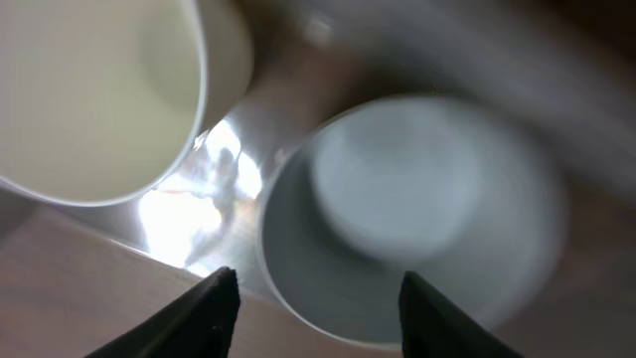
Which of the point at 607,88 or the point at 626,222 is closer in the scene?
the point at 607,88

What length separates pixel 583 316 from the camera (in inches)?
8.50

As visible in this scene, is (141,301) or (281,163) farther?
(141,301)

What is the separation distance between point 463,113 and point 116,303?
0.247 meters

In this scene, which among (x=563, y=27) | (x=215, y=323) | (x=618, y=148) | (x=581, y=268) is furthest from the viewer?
(x=581, y=268)

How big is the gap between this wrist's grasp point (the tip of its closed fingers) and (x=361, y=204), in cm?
9.7

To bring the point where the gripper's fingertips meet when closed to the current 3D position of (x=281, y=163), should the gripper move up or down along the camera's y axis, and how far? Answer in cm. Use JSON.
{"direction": "up", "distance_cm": 4.3}

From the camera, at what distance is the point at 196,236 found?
0.639ft

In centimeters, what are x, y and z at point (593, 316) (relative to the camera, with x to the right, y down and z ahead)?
(18.8, 9.4, 21.6)

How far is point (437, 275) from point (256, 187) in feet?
0.401

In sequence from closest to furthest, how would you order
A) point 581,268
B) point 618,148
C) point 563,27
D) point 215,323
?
point 215,323
point 563,27
point 618,148
point 581,268

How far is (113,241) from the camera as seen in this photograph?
197 millimetres

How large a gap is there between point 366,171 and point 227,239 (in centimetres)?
9.3

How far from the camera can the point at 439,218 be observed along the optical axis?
0.188 m

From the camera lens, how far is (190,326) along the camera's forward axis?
0.064 metres

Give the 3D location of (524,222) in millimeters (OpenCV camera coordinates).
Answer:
(123, 26, 189)

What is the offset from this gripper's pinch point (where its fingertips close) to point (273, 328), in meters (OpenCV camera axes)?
(-0.028, 0.070, 0.128)

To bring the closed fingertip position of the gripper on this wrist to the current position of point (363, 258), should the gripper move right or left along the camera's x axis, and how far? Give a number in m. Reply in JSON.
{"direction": "right", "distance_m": 0.030}

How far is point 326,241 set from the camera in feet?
0.627

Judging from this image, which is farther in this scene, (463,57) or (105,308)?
(105,308)

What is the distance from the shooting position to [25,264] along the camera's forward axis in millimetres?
205

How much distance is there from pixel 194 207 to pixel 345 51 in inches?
4.72

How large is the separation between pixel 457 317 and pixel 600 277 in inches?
8.23

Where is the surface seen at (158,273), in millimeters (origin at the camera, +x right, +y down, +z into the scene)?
(-101, 62, 206)

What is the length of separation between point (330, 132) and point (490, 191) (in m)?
0.097

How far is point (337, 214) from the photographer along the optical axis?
18.8 cm

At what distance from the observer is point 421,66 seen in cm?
15.8
